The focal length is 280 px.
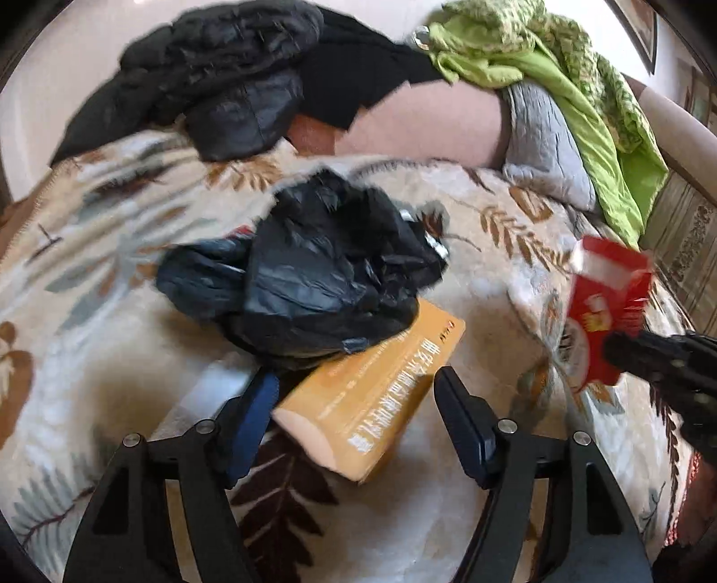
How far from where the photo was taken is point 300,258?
98 millimetres

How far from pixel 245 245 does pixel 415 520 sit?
14.3 cm

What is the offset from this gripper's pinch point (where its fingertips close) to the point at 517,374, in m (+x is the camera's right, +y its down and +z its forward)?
(0.109, 0.016, 0.029)

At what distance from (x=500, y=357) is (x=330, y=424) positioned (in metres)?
0.126

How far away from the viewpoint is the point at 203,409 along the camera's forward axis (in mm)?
95

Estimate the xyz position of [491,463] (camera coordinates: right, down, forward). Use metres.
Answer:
(0.036, 0.044, 0.058)

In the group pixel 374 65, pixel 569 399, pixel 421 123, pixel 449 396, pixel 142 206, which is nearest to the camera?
pixel 449 396

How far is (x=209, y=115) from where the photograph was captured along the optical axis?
268 mm

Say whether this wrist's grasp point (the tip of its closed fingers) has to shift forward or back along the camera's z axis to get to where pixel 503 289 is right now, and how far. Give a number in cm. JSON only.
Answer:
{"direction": "forward", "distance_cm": 8.3}

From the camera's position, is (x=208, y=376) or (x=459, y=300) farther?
(x=459, y=300)

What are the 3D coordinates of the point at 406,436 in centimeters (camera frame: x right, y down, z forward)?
(2.5, 6.9, 12.6)

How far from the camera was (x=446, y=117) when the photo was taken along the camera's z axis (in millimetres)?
431

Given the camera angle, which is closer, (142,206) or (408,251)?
(408,251)

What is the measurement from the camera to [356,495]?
0.102 metres

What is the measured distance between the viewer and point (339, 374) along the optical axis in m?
0.116

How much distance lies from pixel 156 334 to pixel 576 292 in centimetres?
23.7

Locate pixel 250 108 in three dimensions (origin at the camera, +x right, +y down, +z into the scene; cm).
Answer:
(-14.1, -25.1, 28.1)

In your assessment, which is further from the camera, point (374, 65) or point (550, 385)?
point (374, 65)

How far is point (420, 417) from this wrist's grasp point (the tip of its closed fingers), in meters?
0.044

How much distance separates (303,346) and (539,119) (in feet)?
2.133

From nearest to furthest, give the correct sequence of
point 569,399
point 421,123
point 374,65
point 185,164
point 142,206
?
1. point 569,399
2. point 142,206
3. point 185,164
4. point 374,65
5. point 421,123

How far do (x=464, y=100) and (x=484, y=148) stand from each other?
0.383 ft

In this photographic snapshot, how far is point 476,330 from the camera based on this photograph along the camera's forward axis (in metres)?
0.180

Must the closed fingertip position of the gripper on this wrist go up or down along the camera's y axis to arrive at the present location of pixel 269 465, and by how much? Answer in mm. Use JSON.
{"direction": "down", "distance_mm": 40}

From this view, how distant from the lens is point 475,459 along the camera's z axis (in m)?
0.063

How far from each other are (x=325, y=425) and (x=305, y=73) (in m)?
0.463

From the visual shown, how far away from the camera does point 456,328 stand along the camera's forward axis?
5.60 inches
